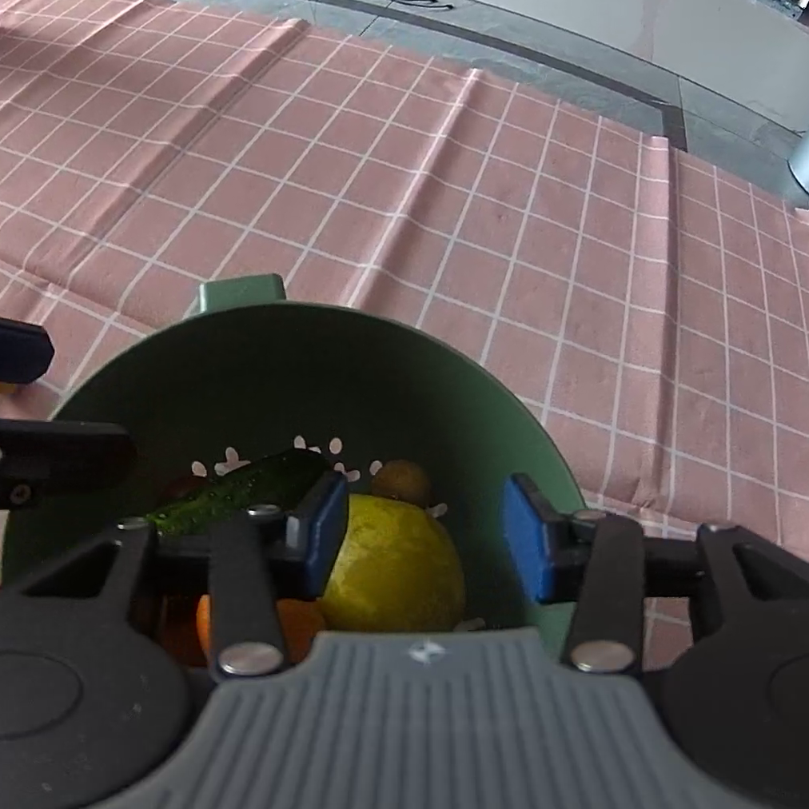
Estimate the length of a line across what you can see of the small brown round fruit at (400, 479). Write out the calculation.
True size: about 2.3 cm
Opposite edges: (376, 474), (430, 487)
Apparent size = sqrt((430 - 376)^2 + (487 - 474)^2) = 56 px
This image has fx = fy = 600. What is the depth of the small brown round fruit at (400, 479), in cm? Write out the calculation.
Distance = focal length * true size / apparent size = 600 * 2.3 / 56 = 24.6 cm
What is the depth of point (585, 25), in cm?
144.7
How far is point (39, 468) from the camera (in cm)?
10.5
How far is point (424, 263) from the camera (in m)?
0.353
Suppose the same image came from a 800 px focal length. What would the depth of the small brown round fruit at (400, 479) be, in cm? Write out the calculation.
Distance = focal length * true size / apparent size = 800 * 2.3 / 56 = 32.9 cm
